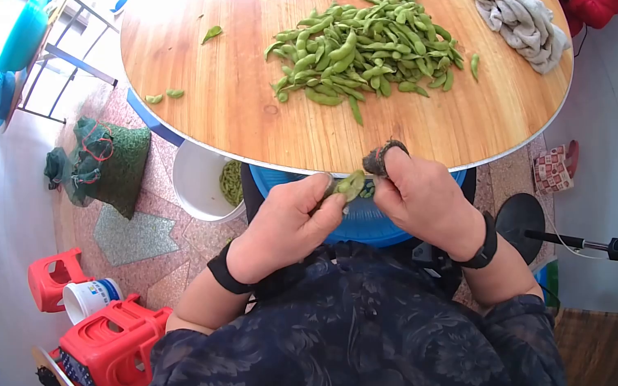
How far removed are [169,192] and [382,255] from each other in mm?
1157

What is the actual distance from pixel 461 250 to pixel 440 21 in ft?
1.101

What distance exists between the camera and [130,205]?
1137mm

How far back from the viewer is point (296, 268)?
0.925 ft

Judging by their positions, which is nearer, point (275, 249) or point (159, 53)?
point (275, 249)

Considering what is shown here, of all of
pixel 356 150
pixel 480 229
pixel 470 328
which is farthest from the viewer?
pixel 356 150

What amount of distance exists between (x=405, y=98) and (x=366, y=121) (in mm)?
63

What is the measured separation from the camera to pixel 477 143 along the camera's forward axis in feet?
0.895

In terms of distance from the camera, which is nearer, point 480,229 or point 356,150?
point 480,229

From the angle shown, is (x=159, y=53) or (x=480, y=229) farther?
(x=159, y=53)

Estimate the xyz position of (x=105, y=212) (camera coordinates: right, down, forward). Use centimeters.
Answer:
(-133.6, 14.0, 123.7)

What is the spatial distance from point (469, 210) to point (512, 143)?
161 millimetres

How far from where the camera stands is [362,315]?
20.8cm

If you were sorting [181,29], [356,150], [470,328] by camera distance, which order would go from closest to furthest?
[470,328], [356,150], [181,29]

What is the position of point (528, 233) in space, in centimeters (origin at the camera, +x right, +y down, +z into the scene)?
(108.9, 21.7, 87.6)

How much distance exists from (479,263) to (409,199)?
11.6cm

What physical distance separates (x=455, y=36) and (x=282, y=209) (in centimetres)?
35.8

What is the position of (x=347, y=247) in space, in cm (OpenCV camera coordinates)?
(5.7, 8.0, 36.0)

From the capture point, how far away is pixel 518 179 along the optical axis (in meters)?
0.913

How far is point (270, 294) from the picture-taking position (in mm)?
267

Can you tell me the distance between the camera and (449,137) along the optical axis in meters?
0.279

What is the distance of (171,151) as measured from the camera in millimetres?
1174

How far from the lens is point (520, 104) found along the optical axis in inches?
10.30
